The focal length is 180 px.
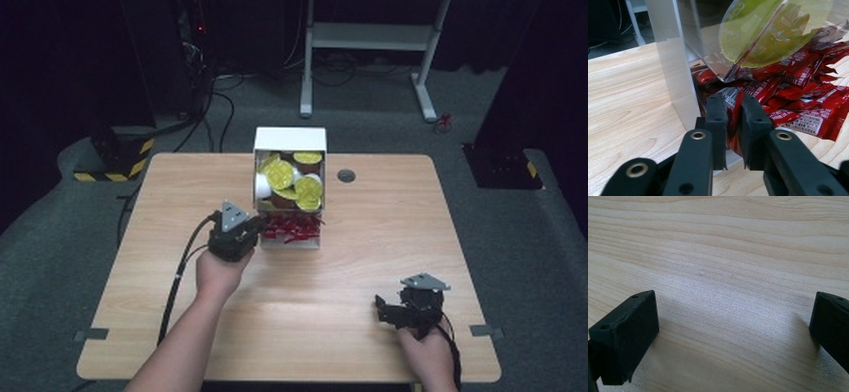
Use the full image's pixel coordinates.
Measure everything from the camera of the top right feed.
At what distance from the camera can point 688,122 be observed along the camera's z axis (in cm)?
19.1

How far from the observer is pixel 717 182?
0.187m

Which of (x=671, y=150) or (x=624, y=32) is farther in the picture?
(x=624, y=32)

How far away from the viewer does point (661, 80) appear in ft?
0.977

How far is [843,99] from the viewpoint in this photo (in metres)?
0.141

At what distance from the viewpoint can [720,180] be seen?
7.40 inches

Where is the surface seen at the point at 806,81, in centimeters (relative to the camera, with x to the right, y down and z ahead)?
(5.8, -1.0, 11.7)

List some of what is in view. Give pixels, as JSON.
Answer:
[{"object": "yellow lid", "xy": [768, 33]}, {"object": "red sachet", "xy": [735, 107]}]

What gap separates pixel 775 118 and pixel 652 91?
212 mm

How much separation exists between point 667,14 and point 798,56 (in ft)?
0.296

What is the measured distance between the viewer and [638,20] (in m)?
1.737

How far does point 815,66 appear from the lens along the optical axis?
0.389 ft

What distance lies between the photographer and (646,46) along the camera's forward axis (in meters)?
0.372

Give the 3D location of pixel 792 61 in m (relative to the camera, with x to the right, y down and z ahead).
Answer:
(0.049, -0.024, 0.117)

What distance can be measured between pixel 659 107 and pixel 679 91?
9.9cm

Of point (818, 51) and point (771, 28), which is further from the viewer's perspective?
point (818, 51)

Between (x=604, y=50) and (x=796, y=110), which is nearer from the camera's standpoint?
(x=796, y=110)

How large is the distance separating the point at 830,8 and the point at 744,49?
1.76 inches
